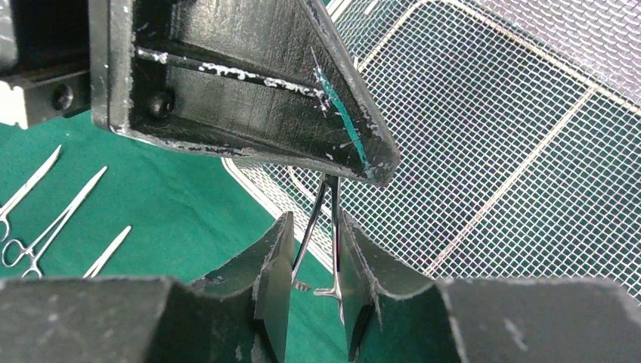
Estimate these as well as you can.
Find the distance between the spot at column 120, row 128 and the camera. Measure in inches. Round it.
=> 3 in
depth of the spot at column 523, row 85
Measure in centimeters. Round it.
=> 26 cm
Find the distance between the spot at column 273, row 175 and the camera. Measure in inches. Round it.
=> 12 in
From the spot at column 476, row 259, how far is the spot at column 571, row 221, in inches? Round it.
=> 3 in
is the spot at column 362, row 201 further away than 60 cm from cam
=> no
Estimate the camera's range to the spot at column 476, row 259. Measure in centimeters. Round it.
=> 25 cm
